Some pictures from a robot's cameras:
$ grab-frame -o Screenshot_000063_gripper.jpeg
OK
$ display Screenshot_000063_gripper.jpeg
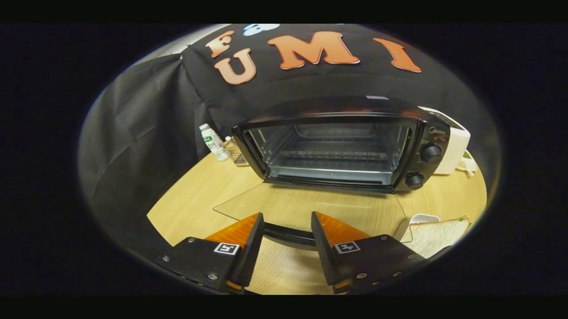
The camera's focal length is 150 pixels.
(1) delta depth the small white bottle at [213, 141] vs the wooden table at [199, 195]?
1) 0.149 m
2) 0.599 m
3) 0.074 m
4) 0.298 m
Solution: 3)
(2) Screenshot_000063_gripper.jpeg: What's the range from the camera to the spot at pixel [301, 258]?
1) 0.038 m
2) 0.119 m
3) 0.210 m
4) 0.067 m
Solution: 3)
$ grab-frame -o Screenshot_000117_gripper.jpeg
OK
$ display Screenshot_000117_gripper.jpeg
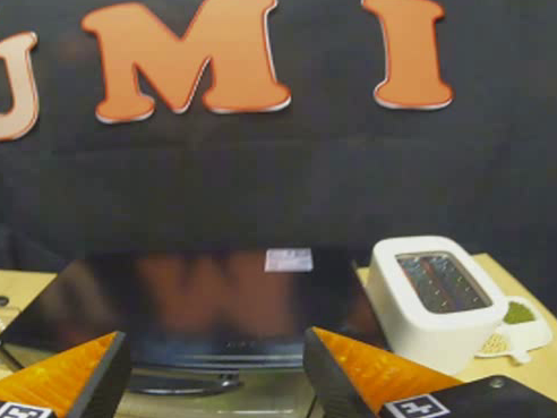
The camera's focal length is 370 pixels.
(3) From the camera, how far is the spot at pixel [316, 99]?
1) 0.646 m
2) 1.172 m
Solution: 1)
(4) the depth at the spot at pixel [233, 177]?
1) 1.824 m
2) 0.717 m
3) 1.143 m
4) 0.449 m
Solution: 2)
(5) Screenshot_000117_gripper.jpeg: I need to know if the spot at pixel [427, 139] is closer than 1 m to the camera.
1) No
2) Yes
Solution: 2)
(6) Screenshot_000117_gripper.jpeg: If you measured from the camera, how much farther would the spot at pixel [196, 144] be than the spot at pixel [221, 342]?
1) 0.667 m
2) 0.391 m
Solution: 2)
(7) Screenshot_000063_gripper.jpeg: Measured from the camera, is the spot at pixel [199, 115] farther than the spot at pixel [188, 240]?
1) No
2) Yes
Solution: 2)
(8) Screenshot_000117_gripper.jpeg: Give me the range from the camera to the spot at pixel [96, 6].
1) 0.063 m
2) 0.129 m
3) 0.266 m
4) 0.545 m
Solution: 4)
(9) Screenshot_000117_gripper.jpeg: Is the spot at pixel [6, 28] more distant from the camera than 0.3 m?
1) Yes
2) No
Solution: 1)
